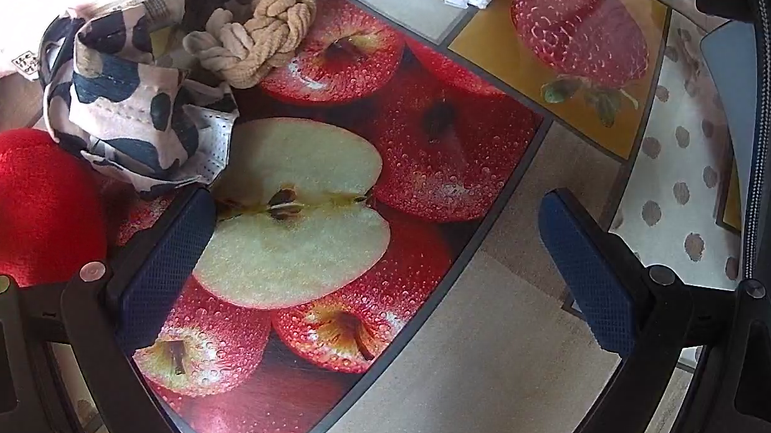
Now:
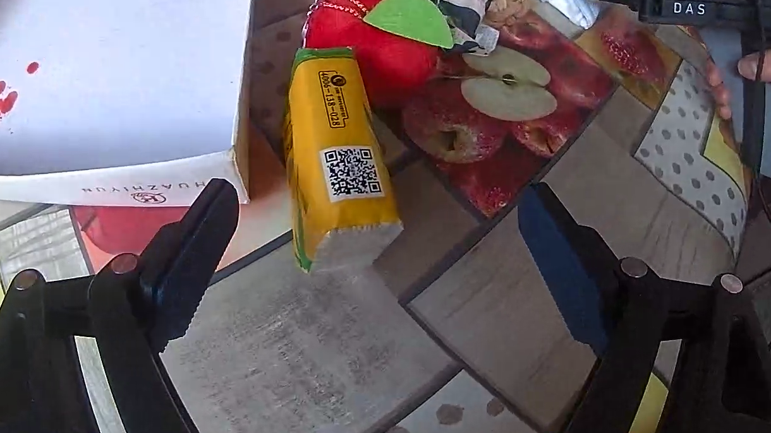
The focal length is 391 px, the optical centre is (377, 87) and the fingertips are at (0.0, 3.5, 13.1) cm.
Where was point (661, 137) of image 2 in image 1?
[641, 226]
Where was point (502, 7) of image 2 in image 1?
[241, 51]
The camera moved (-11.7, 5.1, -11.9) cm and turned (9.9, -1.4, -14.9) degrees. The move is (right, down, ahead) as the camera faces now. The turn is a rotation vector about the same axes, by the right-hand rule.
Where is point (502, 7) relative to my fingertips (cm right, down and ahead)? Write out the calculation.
Same point in image 1: (241, 51)
Lens distortion: small
Corrected for the turn = (241, 51) rotated by (-9.9, 1.4, 14.9) degrees = (258, 86)
Shift in x = 258 − 502 = -244 px
Pixels from centre = 258 − 377 = -119 px
Depth = (focal length × move right − pixels from centre × move ahead) ÷ shift = (391 × (-11.7) − (-119) × (-11.9)) ÷ (-244) = (-4574.7 − 1416.1) ÷ (-244) = -5990.8 ÷ (-244) = 24.6 cm
Right of the camera ≈ 8.2 cm
Down from the camera ≈ -5.3 cm
Offset = (right, down, depth) − fingertips = (8.2, -5.3, 24.6) − (0.0, 3.5, 13.1) = (8.2, -8.8, 11.5) cm
Between the fingers? no
